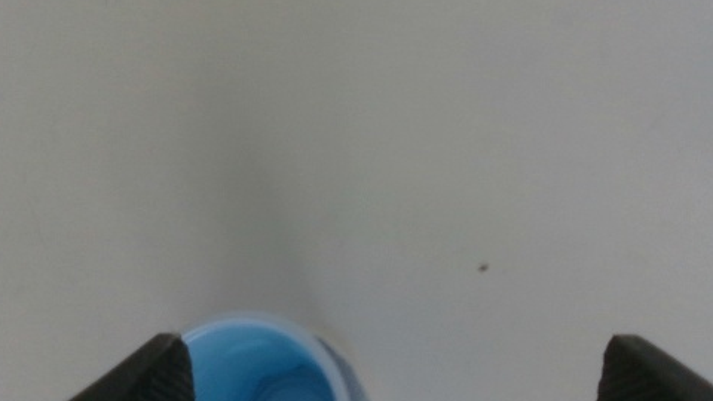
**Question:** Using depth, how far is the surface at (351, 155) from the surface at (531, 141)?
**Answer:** about 3.3 in

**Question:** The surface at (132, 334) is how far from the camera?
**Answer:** about 12.0 in

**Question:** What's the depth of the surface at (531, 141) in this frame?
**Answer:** about 12.0 in

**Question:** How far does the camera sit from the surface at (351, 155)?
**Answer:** about 12.5 in

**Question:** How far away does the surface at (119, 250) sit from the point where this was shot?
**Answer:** about 12.4 in

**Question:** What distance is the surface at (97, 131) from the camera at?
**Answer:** about 12.9 in

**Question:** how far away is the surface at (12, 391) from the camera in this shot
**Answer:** about 12.0 in

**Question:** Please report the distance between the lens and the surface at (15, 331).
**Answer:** about 12.2 in

